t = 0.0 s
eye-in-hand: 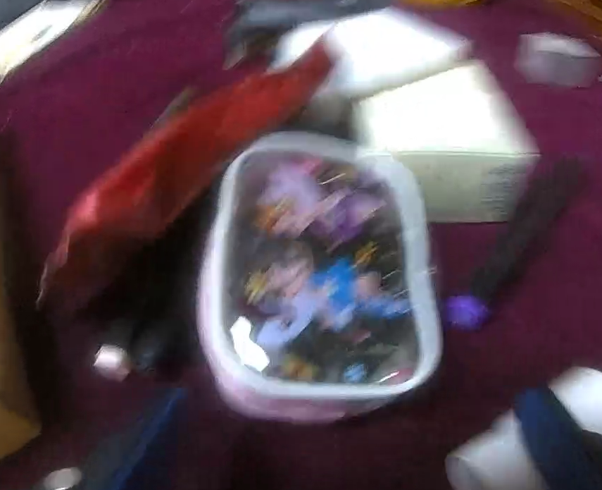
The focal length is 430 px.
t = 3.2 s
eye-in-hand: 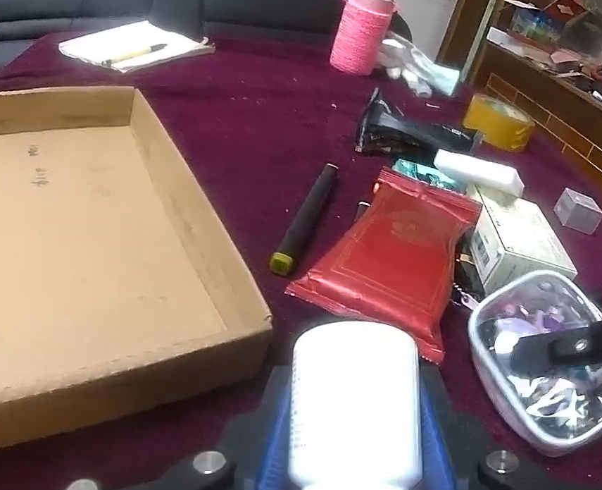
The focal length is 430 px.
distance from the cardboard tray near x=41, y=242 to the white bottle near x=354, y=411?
I get 23.2 centimetres.
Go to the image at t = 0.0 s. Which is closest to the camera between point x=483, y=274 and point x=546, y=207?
Looks like point x=483, y=274.
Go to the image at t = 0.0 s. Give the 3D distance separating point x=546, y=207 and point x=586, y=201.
approx 3.5 centimetres
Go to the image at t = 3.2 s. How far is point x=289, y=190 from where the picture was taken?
Around 35.4 centimetres.
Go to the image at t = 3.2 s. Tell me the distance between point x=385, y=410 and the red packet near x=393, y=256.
16.9 centimetres or so.
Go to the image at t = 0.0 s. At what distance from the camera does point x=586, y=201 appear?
Depth: 19.8 centimetres.
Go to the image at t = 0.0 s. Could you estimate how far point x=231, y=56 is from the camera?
About 32.4 centimetres from the camera.
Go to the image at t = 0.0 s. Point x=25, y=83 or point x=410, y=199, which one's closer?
That's point x=410, y=199.
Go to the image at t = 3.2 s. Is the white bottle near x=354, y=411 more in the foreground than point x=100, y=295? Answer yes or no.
Yes.
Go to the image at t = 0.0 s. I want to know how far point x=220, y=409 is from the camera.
The camera is 14.2 centimetres from point x=220, y=409.
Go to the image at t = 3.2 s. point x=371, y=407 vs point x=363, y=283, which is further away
Point x=363, y=283 is the farther one.
